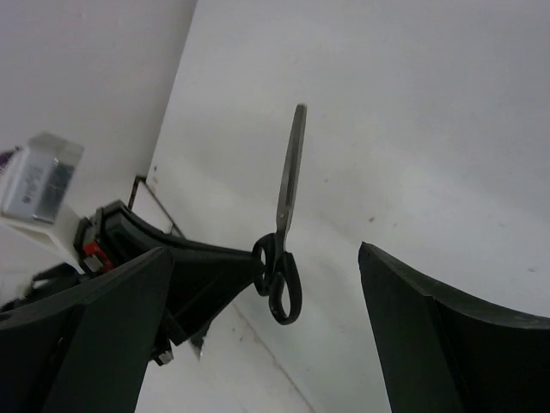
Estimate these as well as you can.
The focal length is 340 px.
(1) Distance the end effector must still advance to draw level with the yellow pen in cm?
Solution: I don't see the yellow pen anywhere in the frame.
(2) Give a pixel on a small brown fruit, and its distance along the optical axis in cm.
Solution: There isn't a small brown fruit in this view.
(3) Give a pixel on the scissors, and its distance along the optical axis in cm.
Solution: (290,185), 23.7 centimetres
